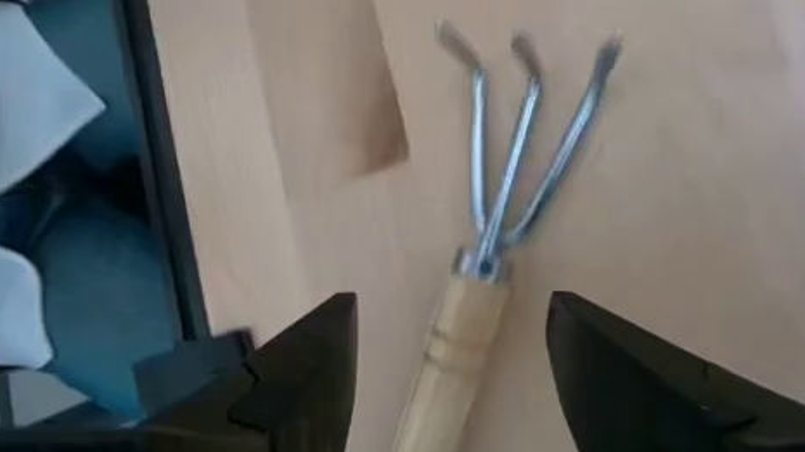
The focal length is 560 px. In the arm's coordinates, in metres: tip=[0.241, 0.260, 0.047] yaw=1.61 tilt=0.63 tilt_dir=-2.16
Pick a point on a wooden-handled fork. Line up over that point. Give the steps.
Wooden-handled fork: pixel (464, 319)
Spot straight below the gripper: (527, 286)
Gap right in the picture ≈ -0.013 m
Gap up in the picture ≈ -0.008 m
Picture right, in the arm's axes = (cos(yaw), sin(yaw)) = (cos(1.61), sin(1.61)) = (-0.039, 0.999)
Picture up, in the arm's axes = (-sin(yaw), cos(yaw)) = (-0.999, -0.039)
Move = gap right × picture right + gap up × picture up = -0.013 × (-0.039, 0.999) + (-0.008) × (-0.999, -0.039) = (0.008, -0.013) m
Target = tip + move = (0.241, 0.260) + (0.008, -0.013) = (0.249, 0.247) m
Length of the move = √(0.008² + (-0.013)²) = 0.015 m
Already lined up (within 0.02 m)? 0.015 < 0.02, so yes
